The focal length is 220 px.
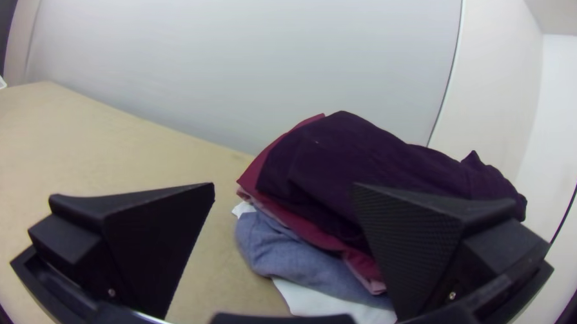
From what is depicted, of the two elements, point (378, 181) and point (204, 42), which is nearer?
point (378, 181)

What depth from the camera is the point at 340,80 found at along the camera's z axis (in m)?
0.576

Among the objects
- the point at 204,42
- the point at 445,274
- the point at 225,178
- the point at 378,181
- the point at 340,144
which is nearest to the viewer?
the point at 445,274

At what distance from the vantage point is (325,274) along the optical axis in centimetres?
19.9

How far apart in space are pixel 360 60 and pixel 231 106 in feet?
1.266

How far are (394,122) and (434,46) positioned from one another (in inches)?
12.41

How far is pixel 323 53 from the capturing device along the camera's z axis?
0.544 meters

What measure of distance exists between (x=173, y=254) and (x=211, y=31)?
59.6 centimetres

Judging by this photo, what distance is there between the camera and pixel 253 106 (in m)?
0.582

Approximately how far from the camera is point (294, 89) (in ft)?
1.891

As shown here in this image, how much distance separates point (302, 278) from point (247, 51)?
0.536 m

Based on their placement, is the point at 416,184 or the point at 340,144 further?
the point at 340,144

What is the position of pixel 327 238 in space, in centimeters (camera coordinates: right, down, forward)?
(3.5, 7.0, 19.3)

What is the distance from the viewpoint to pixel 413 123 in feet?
2.124

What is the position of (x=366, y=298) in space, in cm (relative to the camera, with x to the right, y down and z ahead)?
(7.6, 13.8, 18.0)

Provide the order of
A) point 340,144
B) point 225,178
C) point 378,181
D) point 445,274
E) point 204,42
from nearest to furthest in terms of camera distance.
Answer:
point 445,274 < point 378,181 < point 340,144 < point 225,178 < point 204,42

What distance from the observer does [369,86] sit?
58.9 centimetres

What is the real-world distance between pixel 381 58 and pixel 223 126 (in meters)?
0.503

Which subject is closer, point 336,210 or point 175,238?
point 175,238

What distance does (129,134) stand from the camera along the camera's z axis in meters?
0.408

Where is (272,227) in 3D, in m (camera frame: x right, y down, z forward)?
(-0.019, 0.082, 0.266)

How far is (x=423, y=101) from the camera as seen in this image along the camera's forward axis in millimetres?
621
